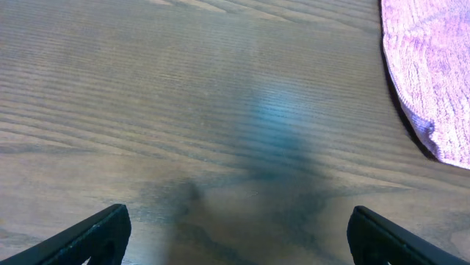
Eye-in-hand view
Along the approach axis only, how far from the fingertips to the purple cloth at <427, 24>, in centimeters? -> Approx. 24.6 cm.
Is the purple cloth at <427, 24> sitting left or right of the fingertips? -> Right.
